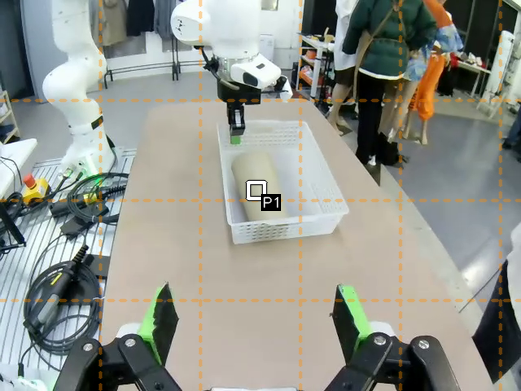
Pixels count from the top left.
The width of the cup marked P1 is 7.3 centimeters.
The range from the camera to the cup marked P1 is 51.4 centimeters.
